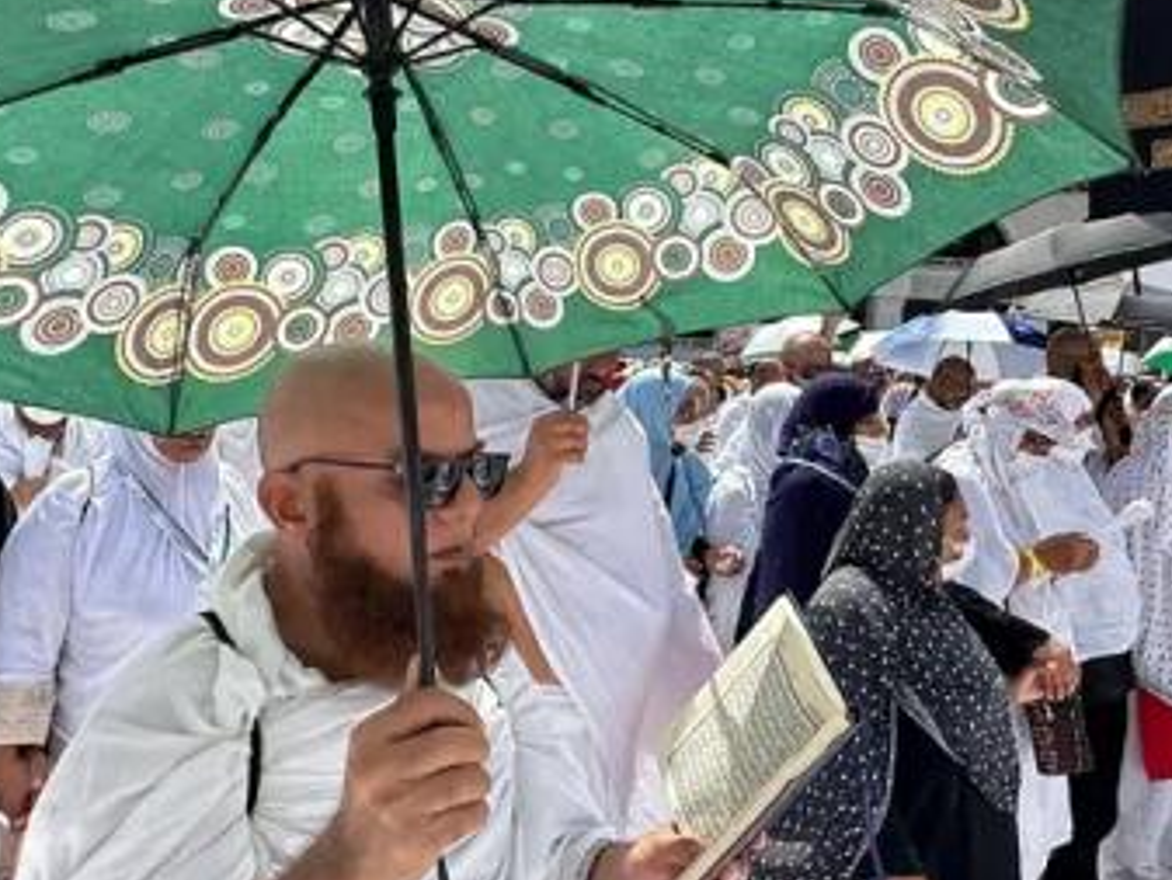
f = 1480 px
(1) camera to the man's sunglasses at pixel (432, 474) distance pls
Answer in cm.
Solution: about 116.0 cm
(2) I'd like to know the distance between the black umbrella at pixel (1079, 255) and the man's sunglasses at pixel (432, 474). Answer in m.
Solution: about 3.826 m
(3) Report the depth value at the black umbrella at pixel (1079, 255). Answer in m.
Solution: about 4.607 m
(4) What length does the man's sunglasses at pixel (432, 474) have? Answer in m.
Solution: about 0.180 m
